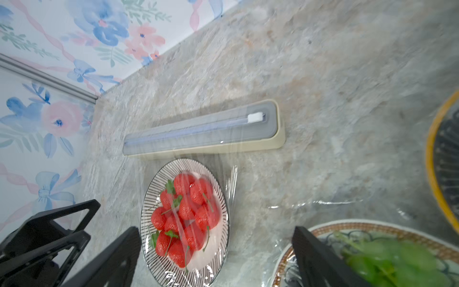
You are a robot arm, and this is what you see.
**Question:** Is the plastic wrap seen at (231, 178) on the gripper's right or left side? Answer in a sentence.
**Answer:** Aligning the TCP with the plastic wrap seen at (231, 178) requires a shift to the right.

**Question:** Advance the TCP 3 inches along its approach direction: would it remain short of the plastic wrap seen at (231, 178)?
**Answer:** yep

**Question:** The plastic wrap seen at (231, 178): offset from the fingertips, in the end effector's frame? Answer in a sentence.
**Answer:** Move 0.7 inches to the right, 3.7 inches down and 6.8 inches forward.

